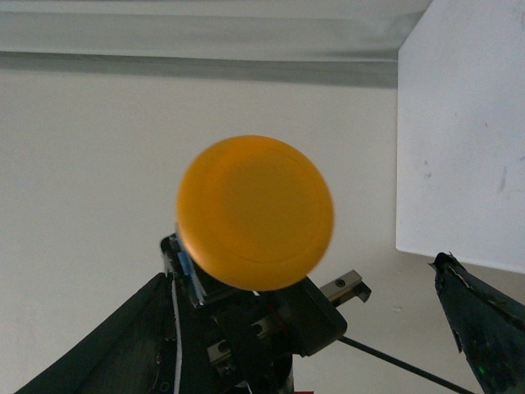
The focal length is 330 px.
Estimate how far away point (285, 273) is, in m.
0.075
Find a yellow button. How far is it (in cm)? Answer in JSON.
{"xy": [254, 207], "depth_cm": 7.7}
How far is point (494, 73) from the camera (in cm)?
43.3
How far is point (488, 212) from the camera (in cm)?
43.6
